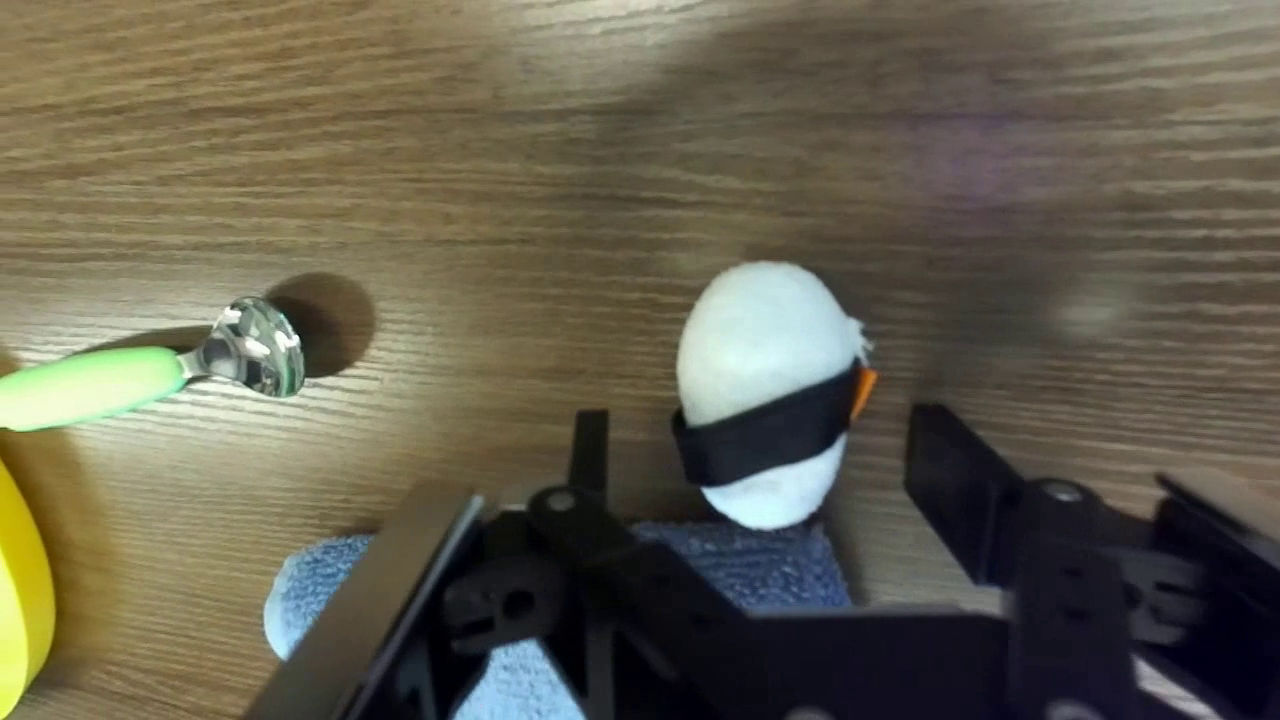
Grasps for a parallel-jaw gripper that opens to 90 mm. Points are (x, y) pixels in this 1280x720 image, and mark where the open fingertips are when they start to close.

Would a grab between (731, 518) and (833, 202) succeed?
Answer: Yes

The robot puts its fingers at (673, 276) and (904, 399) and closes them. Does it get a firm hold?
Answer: Yes

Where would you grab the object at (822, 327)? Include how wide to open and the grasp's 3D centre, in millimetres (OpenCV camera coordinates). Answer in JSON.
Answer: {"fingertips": [[646, 321], [901, 428]], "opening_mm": 66, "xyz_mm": [30, 2, 178]}

